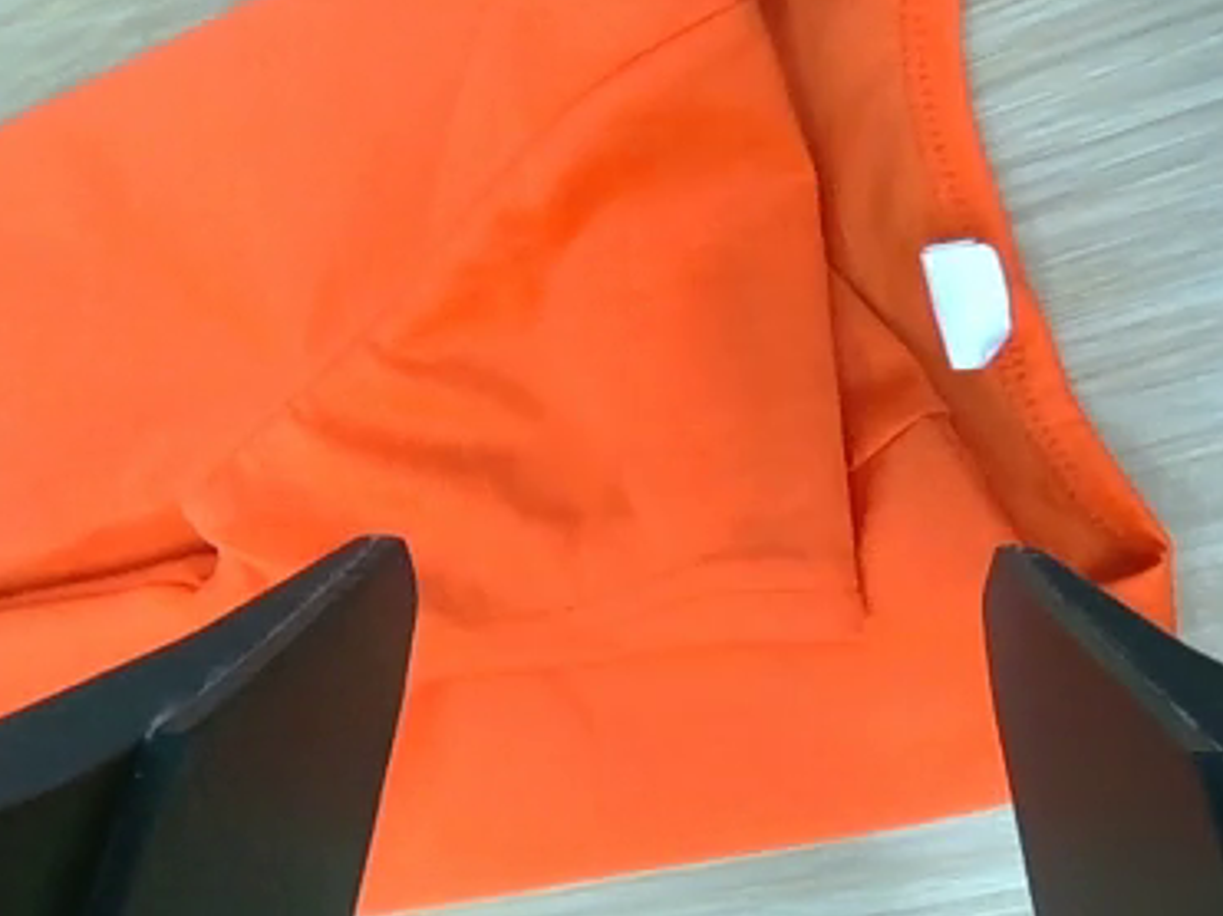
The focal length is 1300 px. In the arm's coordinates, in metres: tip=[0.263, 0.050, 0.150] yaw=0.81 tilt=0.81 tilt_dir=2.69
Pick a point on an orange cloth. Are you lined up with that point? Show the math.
Orange cloth: pixel (499, 248)
Spot straight below the gripper: (885, 440)
Gap right in the picture ≈ -0.087 m
Gap up in the picture ≈ 0.039 m
Picture right, in the arm's axes = (cos(yaw), sin(yaw)) = (cos(0.81), sin(0.81)) = (0.689, 0.724)
Picture up, in the arm's axes = (-sin(yaw), cos(yaw)) = (-0.724, 0.689)
Move = gap right * picture right + gap up * picture up = -0.087 * (0.689, 0.724) + 0.039 * (-0.724, 0.689) = (-0.088, -0.036) m
New position = tip + move = (0.263, 0.050) + (-0.088, -0.036) = (0.175, 0.014) m
Distance to move = sqrt((-0.088)^2 + (-0.036)^2) = 0.095 m
Lined up (within 0.02 m)? 0.095 >= 0.02, so no
